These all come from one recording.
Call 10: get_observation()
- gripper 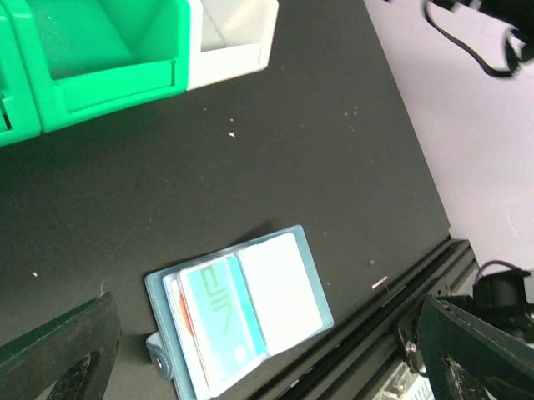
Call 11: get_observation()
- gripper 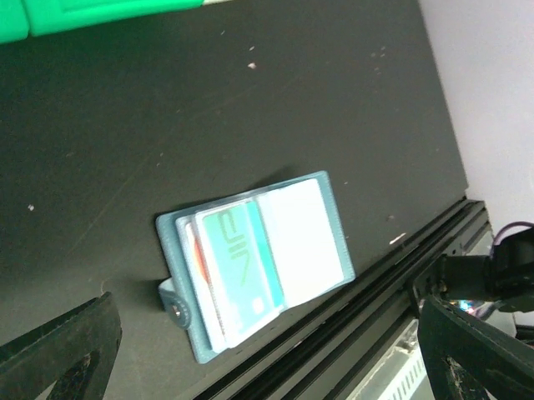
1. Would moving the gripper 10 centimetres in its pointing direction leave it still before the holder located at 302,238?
Yes.
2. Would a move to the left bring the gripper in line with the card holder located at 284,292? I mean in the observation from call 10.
No.
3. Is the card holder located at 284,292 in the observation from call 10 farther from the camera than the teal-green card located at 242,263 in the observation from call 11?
Yes.
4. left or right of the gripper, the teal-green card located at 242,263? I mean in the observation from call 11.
Left.
